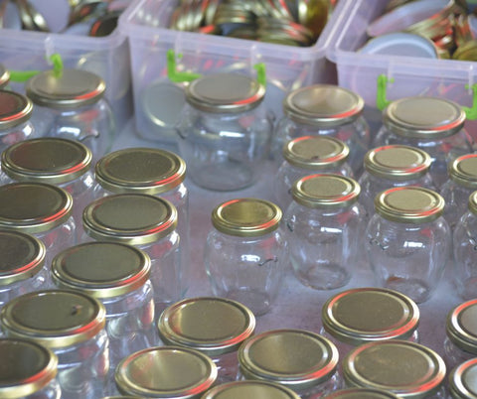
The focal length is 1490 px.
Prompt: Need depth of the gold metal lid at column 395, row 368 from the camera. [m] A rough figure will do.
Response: 1.18 metres

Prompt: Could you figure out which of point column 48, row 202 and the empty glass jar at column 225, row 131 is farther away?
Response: The empty glass jar at column 225, row 131

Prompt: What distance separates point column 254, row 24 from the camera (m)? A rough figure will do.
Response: 1.75 metres

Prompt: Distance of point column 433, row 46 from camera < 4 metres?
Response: Yes

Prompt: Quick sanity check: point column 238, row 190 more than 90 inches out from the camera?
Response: No

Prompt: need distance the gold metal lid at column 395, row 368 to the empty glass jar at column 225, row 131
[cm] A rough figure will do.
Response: 49 centimetres

